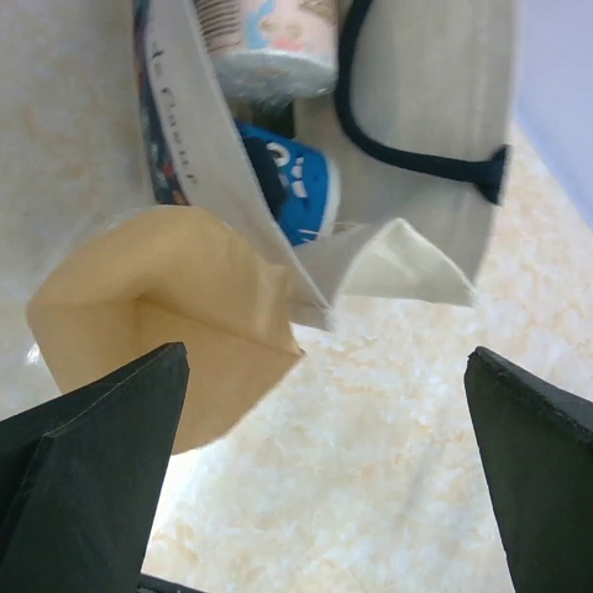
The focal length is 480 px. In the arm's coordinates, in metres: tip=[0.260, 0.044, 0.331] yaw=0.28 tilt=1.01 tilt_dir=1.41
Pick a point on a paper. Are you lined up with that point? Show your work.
Paper: at (219, 303)
Going straight down, the gripper lands at: (194, 335)
Error right in the picture ≈ 0.006 m
Error up in the picture ≈ 0.016 m
Picture right, in the arm's axes = (cos(yaw), sin(yaw)) = (cos(0.28), sin(0.28)) = (0.961, 0.276)
Picture up, in the arm's axes = (-sin(yaw), cos(yaw)) = (-0.276, 0.961)
Move = error right × picture right + error up × picture up = 0.006 × (0.961, 0.276) + 0.016 × (-0.276, 0.961) = (0.001, 0.017) m
Target = tip + move = (0.260, 0.044) + (0.001, 0.017) = (0.261, 0.061) m
Length of the move = √(0.001² + 0.017²) = 0.017 m
Lined up (within 0.02 m)? 0.017 < 0.02, so yes
